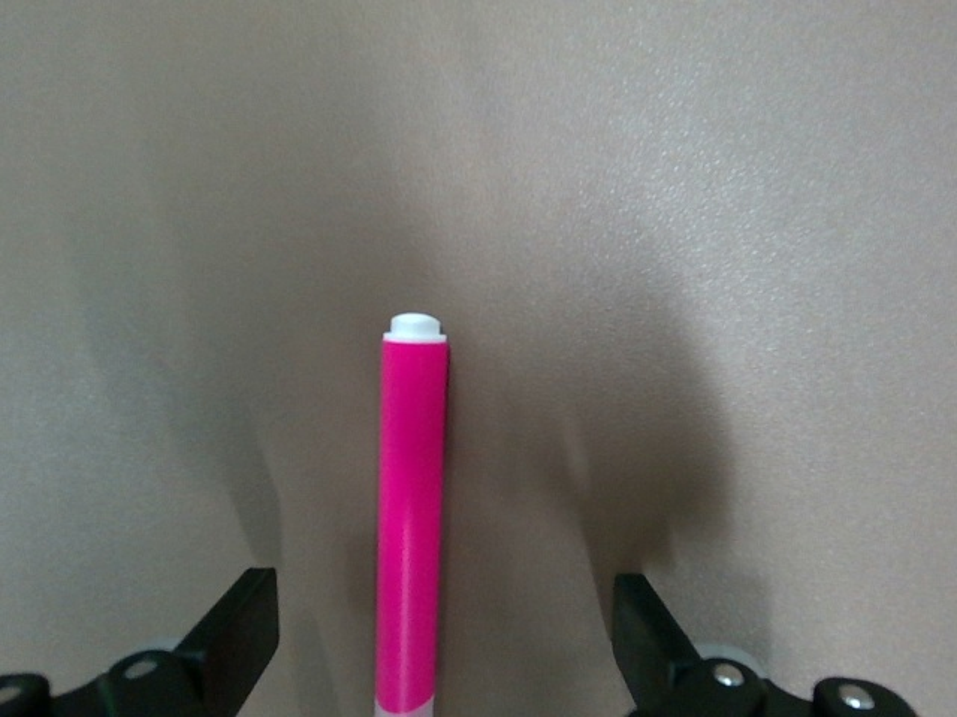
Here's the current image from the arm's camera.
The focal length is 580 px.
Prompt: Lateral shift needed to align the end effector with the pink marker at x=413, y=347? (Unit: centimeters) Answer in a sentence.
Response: Centering the tool tip on the pink marker calls for a sideways translation of 0.5 cm left.

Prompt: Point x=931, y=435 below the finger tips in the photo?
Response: No.

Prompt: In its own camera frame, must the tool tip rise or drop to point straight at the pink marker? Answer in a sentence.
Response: Judging by the wrist camera, the tool tip reaches alignment with the pink marker by moving up.

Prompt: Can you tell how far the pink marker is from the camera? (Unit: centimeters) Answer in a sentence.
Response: Along the camera's viewing axis, the pink marker is 12.7 cm out.

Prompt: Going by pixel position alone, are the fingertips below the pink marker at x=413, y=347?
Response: Yes.

